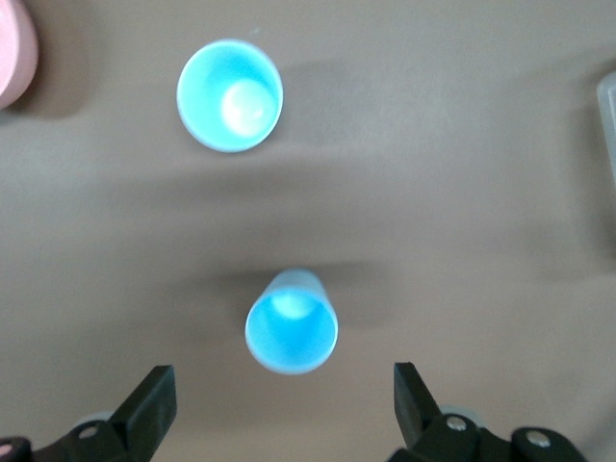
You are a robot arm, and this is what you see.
The horizontal offset in the image from the tool tip to the blue cup @ (229,86) is 6.1 centimetres left.
In the gripper's forward direction, the gap from the tips to the blue cup @ (229,86) measures 19.7 centimetres.
The vertical component of the blue cup @ (229,86)'s offset from the gripper axis, in the wrist image, is 17.2 centimetres up.
